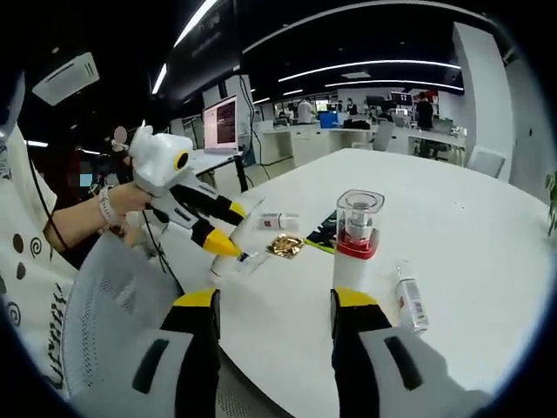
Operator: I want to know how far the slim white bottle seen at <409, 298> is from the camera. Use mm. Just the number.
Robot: 170
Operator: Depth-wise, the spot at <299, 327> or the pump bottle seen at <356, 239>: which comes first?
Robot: pump bottle seen at <356, 239>
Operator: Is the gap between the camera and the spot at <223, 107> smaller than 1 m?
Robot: yes
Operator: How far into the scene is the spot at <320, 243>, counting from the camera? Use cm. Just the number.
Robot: 35.3
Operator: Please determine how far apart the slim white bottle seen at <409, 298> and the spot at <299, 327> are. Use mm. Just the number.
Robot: 151
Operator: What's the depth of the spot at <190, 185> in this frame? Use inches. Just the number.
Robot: 9.6
